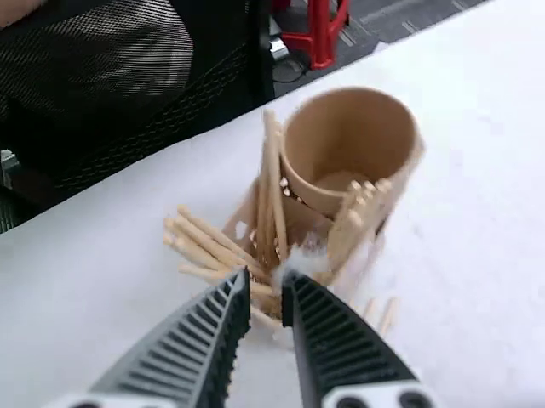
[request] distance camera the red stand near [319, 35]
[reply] Estimated at 135.7 cm.
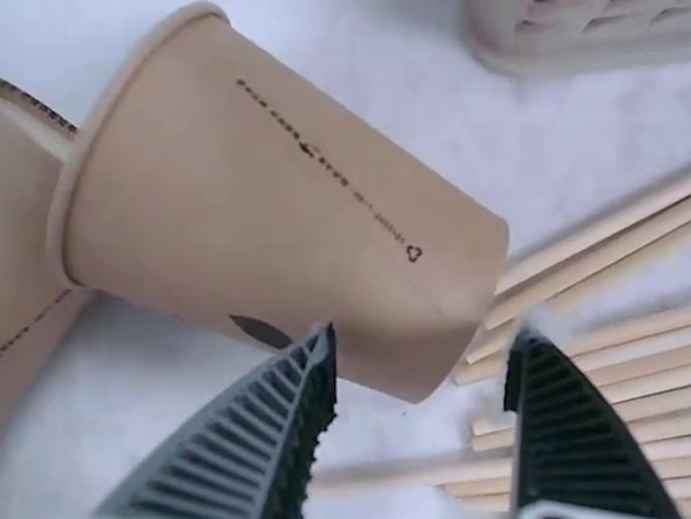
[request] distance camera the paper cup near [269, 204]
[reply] Estimated at 11.9 cm.
